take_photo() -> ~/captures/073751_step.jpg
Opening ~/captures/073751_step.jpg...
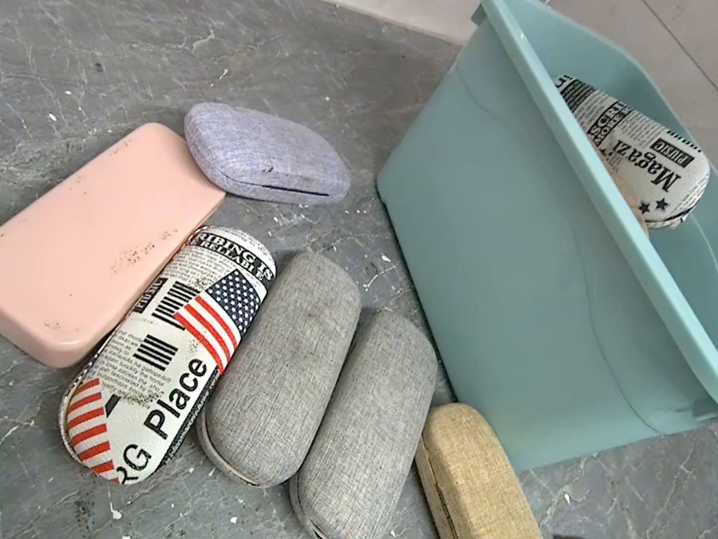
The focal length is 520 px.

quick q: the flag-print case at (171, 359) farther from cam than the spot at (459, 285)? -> no
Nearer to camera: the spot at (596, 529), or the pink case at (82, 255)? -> The pink case at (82, 255) is the nearer one.
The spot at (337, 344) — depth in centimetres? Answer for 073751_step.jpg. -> The spot at (337, 344) sits about 32.5 cm away.
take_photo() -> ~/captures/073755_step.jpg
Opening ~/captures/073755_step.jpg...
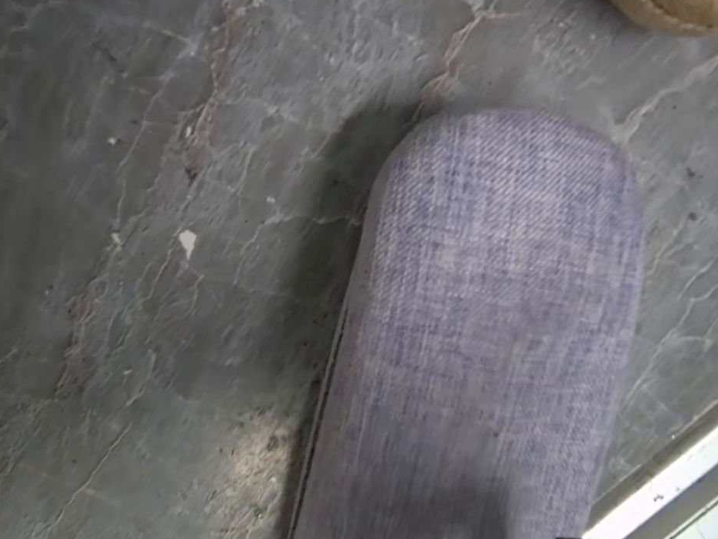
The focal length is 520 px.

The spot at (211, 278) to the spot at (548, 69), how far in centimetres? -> My estimate is 9.2 cm.
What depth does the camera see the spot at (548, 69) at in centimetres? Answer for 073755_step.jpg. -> Estimated at 12.9 cm.
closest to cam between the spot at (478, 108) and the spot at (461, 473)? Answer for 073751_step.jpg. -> The spot at (461, 473) is nearer the lens.
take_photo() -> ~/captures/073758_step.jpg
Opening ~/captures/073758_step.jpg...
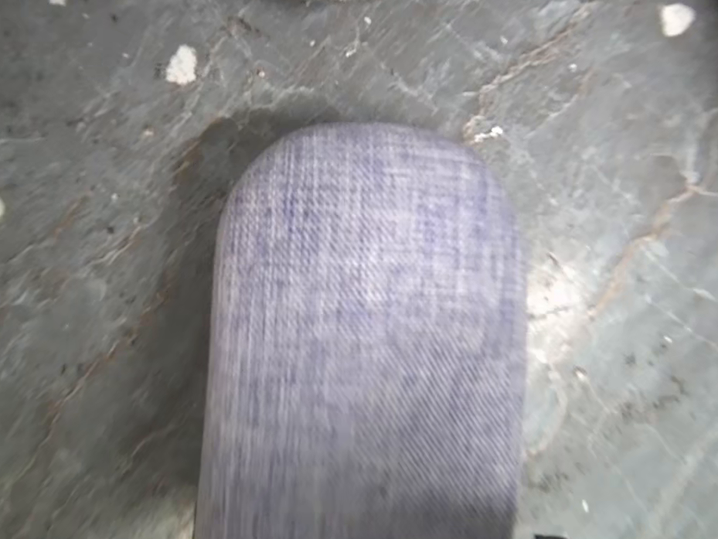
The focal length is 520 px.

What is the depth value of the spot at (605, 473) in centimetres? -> Maybe 13.7 cm.
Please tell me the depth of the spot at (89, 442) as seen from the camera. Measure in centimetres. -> Looks like 10.9 cm.
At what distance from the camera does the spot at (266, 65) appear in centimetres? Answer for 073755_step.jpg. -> 11.8 cm or so.
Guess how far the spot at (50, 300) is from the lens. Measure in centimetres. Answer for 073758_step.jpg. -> 10.5 cm.
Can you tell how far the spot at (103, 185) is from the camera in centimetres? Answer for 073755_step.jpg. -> I'd estimate 11.6 cm.
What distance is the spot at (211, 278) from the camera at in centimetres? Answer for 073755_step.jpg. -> That's 12.4 cm.
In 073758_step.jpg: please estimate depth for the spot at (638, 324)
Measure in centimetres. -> Looks like 13.5 cm.
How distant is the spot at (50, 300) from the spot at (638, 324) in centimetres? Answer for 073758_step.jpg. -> They're about 13.8 cm apart.
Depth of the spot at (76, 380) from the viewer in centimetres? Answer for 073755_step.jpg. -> About 12.2 cm.
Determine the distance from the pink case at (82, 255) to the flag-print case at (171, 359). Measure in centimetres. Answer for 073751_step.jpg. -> Roughly 7.1 cm.
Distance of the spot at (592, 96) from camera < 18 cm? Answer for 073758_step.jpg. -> yes
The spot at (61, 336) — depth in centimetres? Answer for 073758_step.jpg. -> It's roughly 10.6 cm from the lens.
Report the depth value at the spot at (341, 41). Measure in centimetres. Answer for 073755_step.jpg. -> It's roughly 12.0 cm from the lens.
